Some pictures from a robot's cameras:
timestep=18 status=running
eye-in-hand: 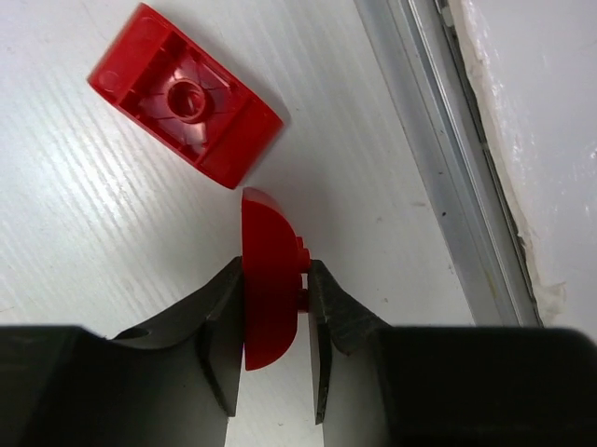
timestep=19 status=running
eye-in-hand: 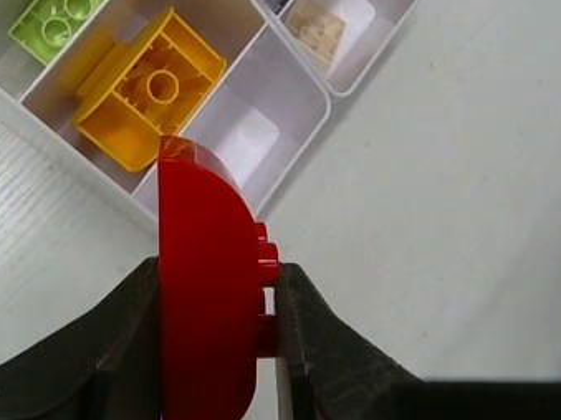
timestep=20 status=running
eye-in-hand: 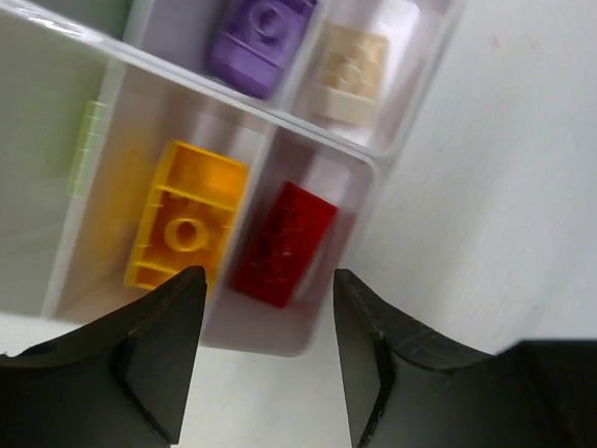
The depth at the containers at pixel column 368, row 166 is one hundred seventy millimetres.
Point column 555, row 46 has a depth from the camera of two hundred thirty-two millimetres.
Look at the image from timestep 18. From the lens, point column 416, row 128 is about one hundred fifty-two millimetres away.
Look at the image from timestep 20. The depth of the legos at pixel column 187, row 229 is one hundred fifty-five millimetres.
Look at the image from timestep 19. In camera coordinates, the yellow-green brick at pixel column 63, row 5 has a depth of two hundred eighty-seven millimetres.
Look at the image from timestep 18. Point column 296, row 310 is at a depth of one hundred thirty-one millimetres.
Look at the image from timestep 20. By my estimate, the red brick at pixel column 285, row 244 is two hundred sixteen millimetres from the camera.
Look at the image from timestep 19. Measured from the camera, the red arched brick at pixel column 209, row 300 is one hundred twenty-six millimetres away.
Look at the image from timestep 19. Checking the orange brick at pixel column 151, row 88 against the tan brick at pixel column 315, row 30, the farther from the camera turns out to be the tan brick.
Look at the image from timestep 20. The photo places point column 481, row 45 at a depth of two hundred thirty-two millimetres.
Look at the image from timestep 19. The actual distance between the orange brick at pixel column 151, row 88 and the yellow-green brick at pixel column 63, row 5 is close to seventy-two millimetres.
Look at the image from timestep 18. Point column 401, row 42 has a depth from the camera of one hundred forty-four millimetres.
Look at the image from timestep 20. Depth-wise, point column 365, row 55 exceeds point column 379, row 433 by one hundred forty-two millimetres.
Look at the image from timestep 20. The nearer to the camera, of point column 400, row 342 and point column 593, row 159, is point column 400, row 342.
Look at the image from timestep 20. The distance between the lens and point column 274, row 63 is one hundred ninety millimetres.
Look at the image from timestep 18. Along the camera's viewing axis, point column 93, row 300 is one hundred fifty-one millimetres out.
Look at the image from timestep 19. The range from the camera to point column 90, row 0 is two hundred ninety-two millimetres.
